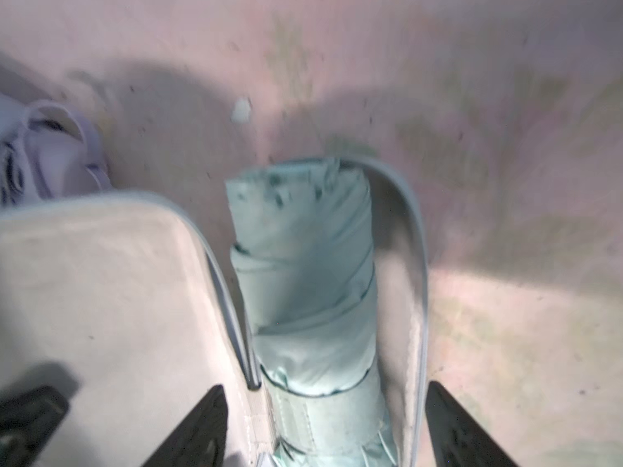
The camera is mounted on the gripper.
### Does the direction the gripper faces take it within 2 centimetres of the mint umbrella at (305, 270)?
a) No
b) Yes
a

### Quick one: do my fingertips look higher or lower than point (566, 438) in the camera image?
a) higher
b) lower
a

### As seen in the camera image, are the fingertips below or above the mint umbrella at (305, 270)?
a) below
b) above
a

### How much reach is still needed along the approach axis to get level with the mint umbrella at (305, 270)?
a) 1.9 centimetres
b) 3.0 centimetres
a

